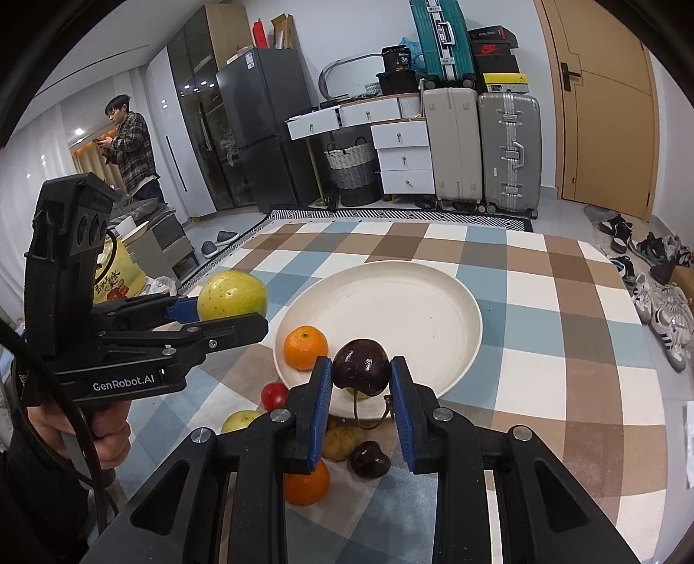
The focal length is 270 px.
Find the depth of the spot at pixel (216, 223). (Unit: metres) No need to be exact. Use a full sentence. Measured from the camera, the spot at pixel (216, 223) is 3.1m away.
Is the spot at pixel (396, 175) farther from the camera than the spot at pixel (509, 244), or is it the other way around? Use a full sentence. From the camera's viewpoint, the farther of the spot at pixel (396, 175) and the spot at pixel (509, 244) is the spot at pixel (396, 175).
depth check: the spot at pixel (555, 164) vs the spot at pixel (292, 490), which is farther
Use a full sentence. Checking the spot at pixel (555, 164) against the spot at pixel (292, 490), the farther from the camera turns out to be the spot at pixel (555, 164).
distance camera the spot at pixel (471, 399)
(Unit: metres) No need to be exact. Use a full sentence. The image puts the spot at pixel (471, 399) at a depth of 0.2m.
